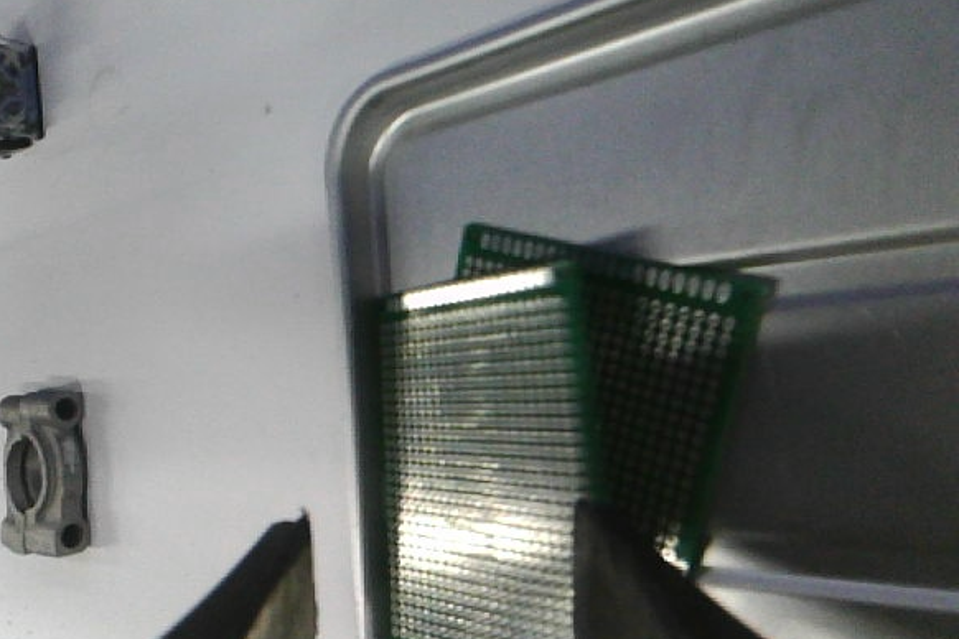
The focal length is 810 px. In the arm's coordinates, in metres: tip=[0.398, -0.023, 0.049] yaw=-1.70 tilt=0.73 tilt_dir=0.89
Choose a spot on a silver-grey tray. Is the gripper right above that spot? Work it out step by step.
Silver-grey tray: at (745, 124)
Spot straight below the gripper: (586, 522)
Gap right in the picture ≈ 0.031 m
Gap up in the picture ≈ 0.067 m
Picture right, in the arm's axes = (cos(yaw), sin(yaw)) = (cos(-1.70), sin(-1.70)) = (-0.129, -0.992)
Picture up, in the arm's axes = (-sin(yaw), cos(yaw)) = (0.992, -0.129)
Move = gap right × picture right + gap up × picture up = 0.031 × (-0.129, -0.992) + 0.067 × (0.992, -0.129) = (0.062, -0.039) m
Target = tip + move = (0.398, -0.023) + (0.062, -0.039) = (0.460, -0.062) m
Length of the move = √(0.062² + (-0.039)²) = 0.073 m
Lined up (within 0.02 m)? 0.073 ≥ 0.02, so no
